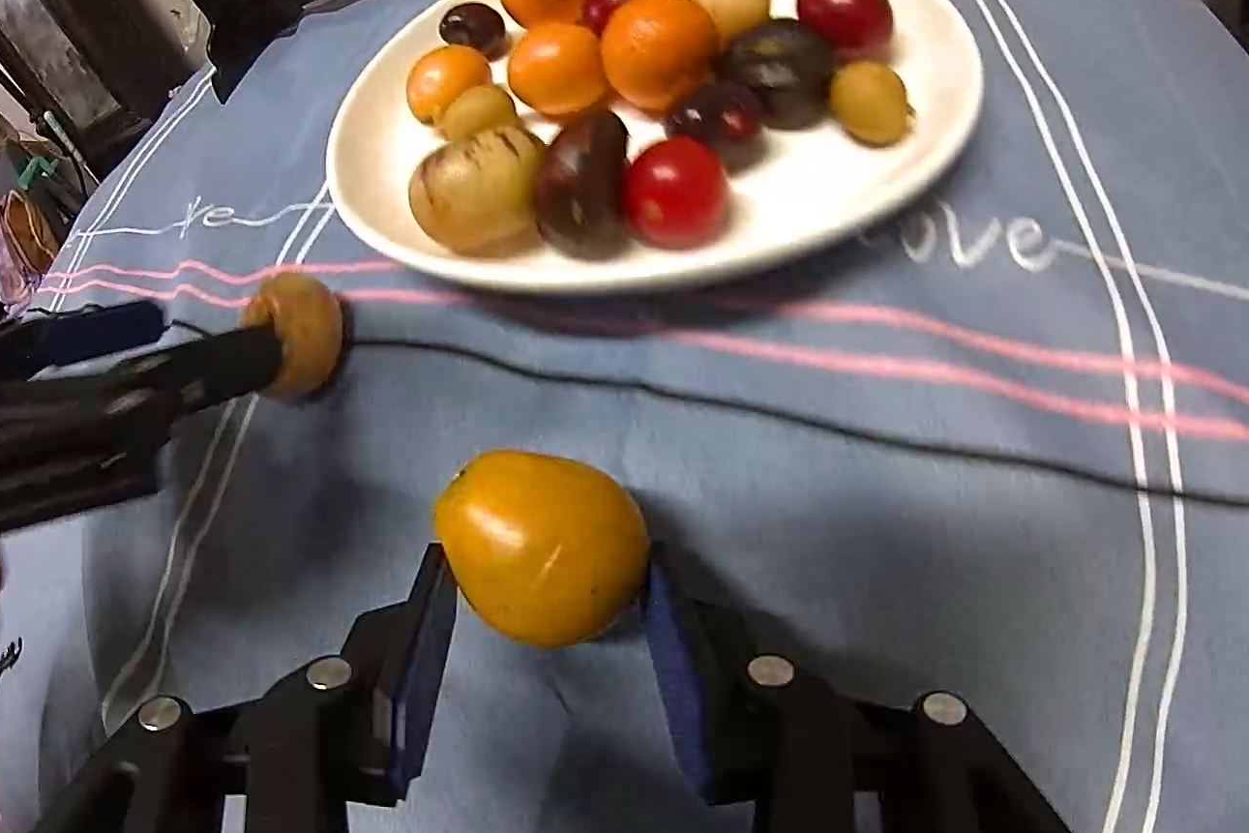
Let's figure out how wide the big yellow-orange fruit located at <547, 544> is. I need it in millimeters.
~40 millimeters
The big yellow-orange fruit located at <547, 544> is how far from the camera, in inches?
~4.0 inches
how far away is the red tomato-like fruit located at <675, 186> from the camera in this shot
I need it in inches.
~5.7 inches
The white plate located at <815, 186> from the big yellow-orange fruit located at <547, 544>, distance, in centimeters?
~13.4 centimeters
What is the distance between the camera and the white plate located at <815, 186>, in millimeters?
~158 millimeters
